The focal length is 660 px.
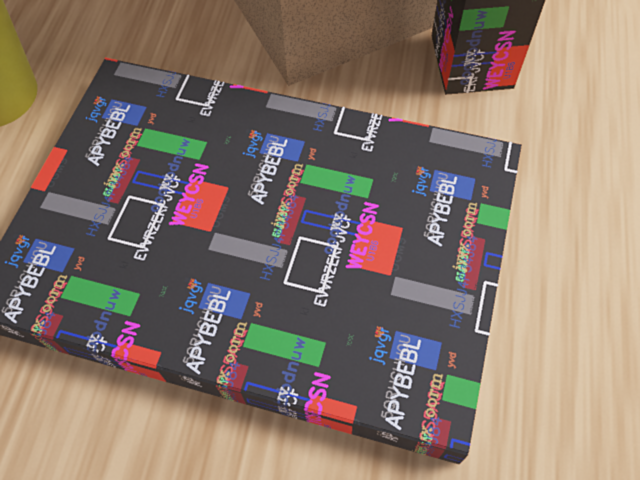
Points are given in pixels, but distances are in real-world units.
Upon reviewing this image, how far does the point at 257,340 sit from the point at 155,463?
0.07 metres

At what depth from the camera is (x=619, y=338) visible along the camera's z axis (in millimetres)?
300

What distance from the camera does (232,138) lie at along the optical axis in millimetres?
330

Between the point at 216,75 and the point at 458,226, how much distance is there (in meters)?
0.17

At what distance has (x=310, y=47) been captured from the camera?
0.36 m

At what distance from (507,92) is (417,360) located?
0.17 metres

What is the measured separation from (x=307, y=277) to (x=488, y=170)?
10.3 centimetres

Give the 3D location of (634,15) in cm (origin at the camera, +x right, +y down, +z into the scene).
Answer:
(18.7, -13.3, 39.3)

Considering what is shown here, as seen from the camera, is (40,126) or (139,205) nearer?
(139,205)

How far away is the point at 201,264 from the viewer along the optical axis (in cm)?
29.7

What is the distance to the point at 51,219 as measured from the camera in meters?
0.31

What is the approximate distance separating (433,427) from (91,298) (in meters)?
0.16

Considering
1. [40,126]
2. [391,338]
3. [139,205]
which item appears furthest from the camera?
[40,126]

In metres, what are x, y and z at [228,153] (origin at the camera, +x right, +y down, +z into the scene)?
(-0.045, -0.043, 0.326)

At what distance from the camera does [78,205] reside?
1.028ft

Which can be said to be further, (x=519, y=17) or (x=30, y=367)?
(x=519, y=17)

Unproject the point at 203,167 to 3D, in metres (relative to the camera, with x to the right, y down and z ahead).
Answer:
(-0.057, -0.035, 0.322)

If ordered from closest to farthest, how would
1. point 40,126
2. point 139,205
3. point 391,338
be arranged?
1. point 391,338
2. point 139,205
3. point 40,126

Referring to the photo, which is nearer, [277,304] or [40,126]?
[277,304]

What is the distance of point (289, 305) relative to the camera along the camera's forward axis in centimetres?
28.7

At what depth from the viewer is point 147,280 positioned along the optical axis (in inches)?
11.58

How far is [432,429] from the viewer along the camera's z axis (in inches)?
10.28

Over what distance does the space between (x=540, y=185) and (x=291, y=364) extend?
0.16 m
